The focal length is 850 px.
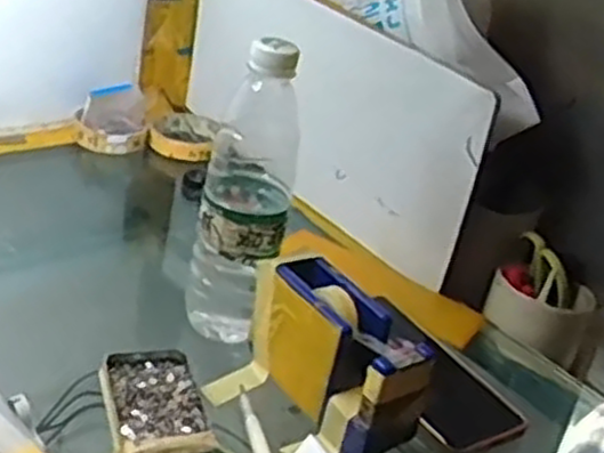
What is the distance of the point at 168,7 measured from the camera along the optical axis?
0.994 m

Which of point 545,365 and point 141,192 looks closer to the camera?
point 545,365

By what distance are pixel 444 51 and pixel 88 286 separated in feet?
1.691

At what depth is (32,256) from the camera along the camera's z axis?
94.0 cm

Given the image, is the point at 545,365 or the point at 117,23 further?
the point at 117,23

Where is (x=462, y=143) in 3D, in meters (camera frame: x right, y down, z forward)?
(0.132, -0.069, 0.707)

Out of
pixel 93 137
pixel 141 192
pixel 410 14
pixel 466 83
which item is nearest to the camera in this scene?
pixel 466 83

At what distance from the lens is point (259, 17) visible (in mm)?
884

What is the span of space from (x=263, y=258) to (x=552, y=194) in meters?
0.300

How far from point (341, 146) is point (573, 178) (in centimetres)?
21.6

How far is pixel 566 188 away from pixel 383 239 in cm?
17.4

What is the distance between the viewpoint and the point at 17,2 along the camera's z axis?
0.914 m

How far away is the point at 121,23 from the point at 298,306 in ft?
1.697

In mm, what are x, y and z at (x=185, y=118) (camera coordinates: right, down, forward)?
(-140, -130, 1006)

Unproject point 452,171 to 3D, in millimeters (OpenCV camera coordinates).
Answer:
(128, -47, 730)

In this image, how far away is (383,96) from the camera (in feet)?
2.512

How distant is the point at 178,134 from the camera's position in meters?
1.003

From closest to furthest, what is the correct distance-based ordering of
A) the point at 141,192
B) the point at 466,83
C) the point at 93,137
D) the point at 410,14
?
1. the point at 466,83
2. the point at 410,14
3. the point at 93,137
4. the point at 141,192

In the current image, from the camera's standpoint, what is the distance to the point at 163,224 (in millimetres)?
1120

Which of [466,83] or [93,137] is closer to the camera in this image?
[466,83]

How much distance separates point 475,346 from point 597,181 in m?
0.174

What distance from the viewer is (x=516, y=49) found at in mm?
806

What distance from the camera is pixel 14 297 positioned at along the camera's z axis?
3.062 feet
